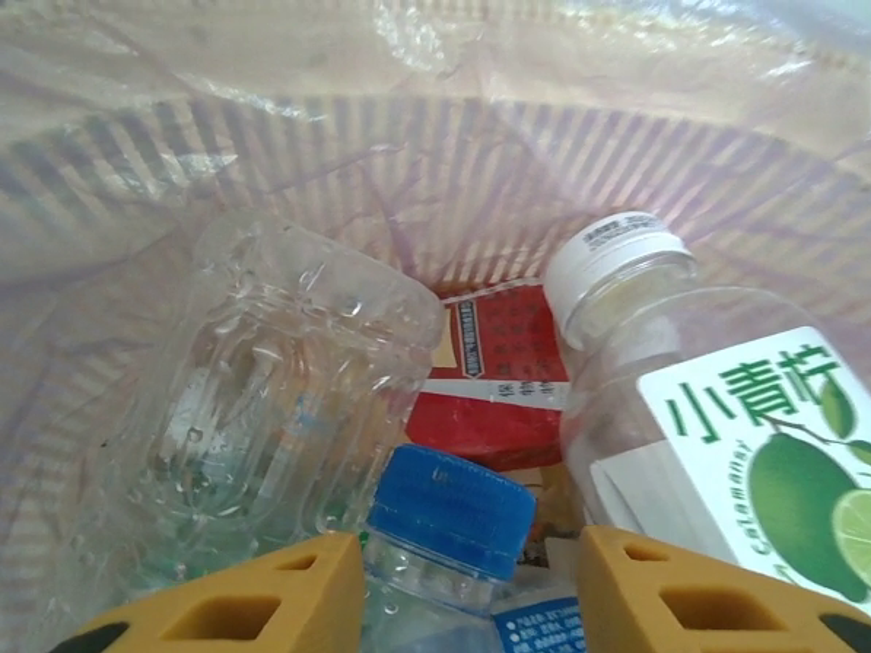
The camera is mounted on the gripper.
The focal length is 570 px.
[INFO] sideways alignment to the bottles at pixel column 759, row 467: Right 0.059 m
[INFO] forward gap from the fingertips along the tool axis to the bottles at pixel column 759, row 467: 0.022 m
